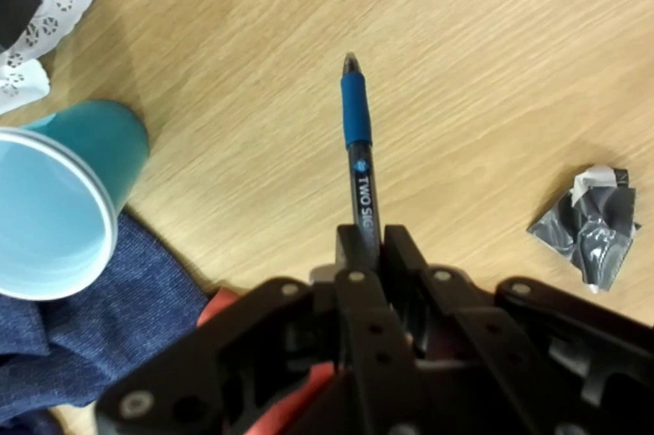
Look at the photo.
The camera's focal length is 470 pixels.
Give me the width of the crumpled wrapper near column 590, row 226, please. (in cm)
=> roughly 6.6 centimeters
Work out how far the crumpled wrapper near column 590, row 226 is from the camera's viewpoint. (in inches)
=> roughly 13.1 inches
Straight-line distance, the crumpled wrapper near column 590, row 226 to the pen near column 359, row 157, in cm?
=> roughly 25.0 centimeters
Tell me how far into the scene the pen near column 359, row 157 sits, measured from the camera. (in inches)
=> roughly 6.8 inches
